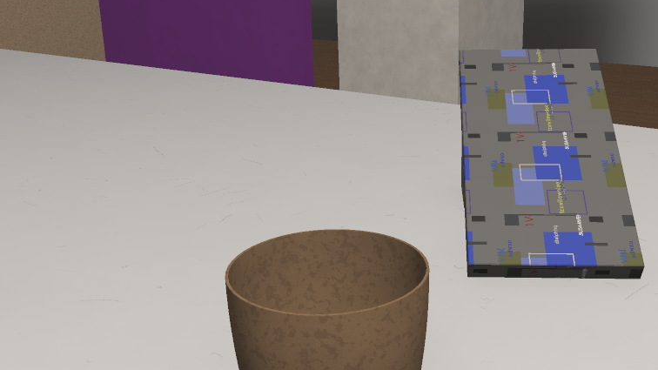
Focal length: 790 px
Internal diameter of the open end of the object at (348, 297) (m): 0.078 m
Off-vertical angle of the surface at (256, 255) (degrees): 1°
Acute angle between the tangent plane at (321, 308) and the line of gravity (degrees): 7°
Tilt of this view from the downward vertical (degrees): 71°
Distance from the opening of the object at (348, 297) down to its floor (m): 0.042 m
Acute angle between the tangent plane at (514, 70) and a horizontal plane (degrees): 31°
